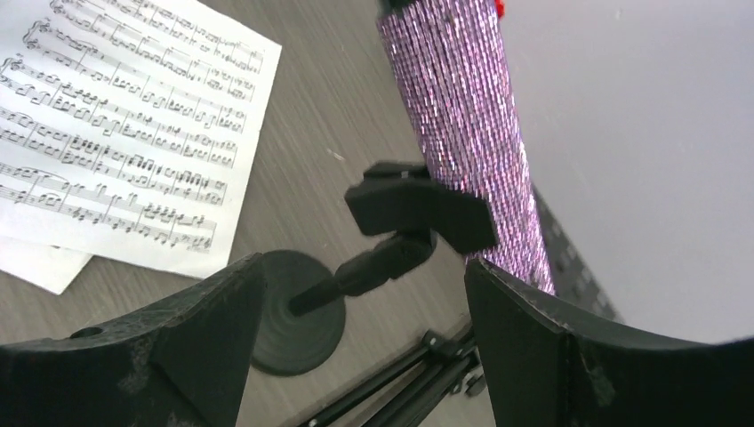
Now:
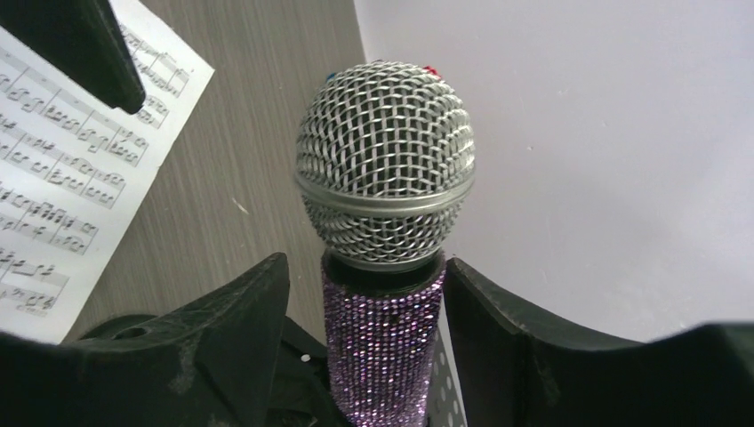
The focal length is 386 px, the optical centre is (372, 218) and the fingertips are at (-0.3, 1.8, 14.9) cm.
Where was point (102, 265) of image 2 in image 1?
[237, 212]
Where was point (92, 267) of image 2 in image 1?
[230, 214]
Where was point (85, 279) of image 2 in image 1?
[228, 224]
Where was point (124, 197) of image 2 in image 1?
[239, 158]
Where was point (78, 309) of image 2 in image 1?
[229, 248]
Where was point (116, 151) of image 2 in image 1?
[224, 124]
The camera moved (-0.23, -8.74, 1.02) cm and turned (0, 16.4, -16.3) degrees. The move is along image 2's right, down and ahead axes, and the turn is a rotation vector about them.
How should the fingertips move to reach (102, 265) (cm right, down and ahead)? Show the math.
Match in image 1: (237, 212)
Lens distortion: small
Without the rotation = (237, 212) rotated by (0, -16.4, 16.3) degrees = (105, 150)
Disparity in y = 150 - 265 = -115 px
Pixels from centre = 150 - 218 = -68 px
Depth = (focal length * move down - pixels from centre * move ahead) / disparity = (386 * (-8.74) - (-68) * 1.02) / (-115) = (-3373.64 - (-69.36)) / (-115) = -3304.28 / (-115) = 28.7 cm
Right of the camera ~ -20.3 cm
Down from the camera ~ 3.6 cm
From the fingertips = (right, down, depth) - fingertips = (-20.3, 3.6, 28.7) - (-0.3, 1.8, 14.9) = (-20.0, 1.8, 13.8) cm
Would closing now pinch that exact spot? no
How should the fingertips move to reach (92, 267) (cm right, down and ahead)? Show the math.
Match in image 1: (230, 214)
Lens distortion: small
Without the rotation = (230, 214) rotated by (0, -16.4, 16.3) degrees = (96, 150)
Disparity in y = 150 - 267 = -117 px
Pixels from centre = 150 - 218 = -68 px
Depth = (focal length * move down - pixels from centre * move ahead) / disparity = (386 * (-8.74) - (-68) * 1.02) / (-117) = (-3373.64 - (-69.36)) / (-117) = -3304.28 / (-117) = 28.2 cm
Right of the camera ~ -20.7 cm
Down from the camera ~ 3.6 cm
From the fingertips = (right, down, depth) - fingertips = (-20.7, 3.6, 28.2) - (-0.3, 1.8, 14.9) = (-20.4, 1.8, 13.3) cm
Would closing now pinch that exact spot? no
